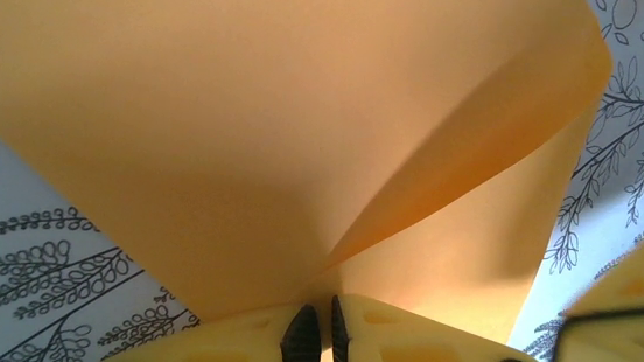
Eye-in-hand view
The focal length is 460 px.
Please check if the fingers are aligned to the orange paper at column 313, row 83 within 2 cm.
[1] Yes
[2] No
2
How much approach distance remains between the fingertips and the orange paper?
0.6 cm
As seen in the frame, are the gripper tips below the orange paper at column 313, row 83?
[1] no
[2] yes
2
